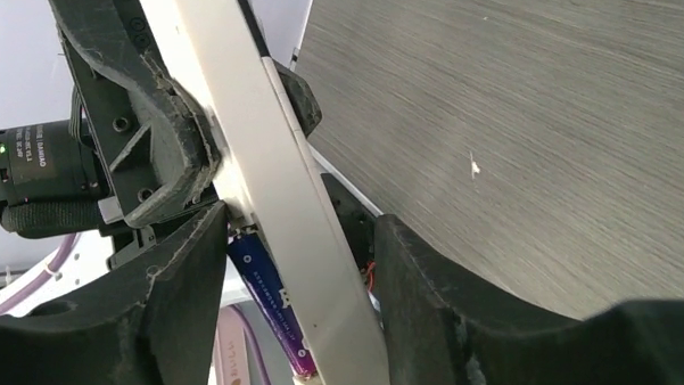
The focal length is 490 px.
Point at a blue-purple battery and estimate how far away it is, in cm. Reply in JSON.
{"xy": [249, 256], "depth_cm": 13.3}
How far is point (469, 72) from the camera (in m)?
0.43
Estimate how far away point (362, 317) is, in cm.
12.9
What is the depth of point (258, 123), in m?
0.13
